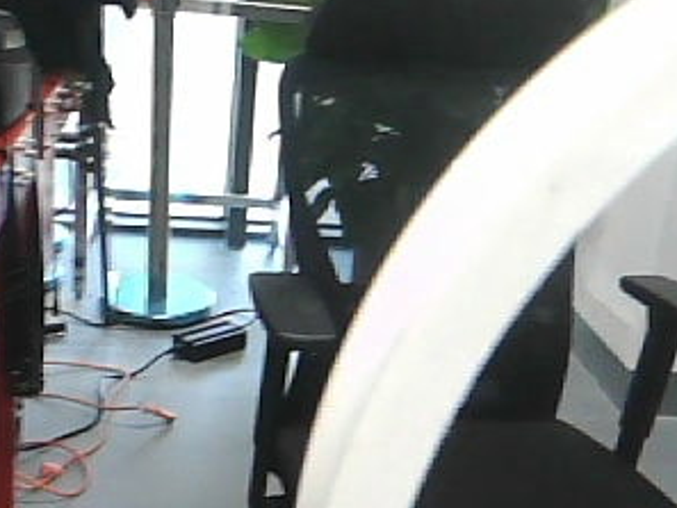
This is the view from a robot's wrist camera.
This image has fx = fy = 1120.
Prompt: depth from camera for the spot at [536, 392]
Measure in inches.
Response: Approximately 67.9 inches.

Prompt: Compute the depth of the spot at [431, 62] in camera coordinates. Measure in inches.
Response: Approximately 63.4 inches.

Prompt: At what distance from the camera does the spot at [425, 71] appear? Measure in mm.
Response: Approximately 1613 millimeters.

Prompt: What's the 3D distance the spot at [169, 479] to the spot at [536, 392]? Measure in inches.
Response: Approximately 30.3 inches.

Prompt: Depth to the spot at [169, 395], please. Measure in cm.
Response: Approximately 245.0 centimeters.

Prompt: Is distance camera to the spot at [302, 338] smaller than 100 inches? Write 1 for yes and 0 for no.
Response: 1

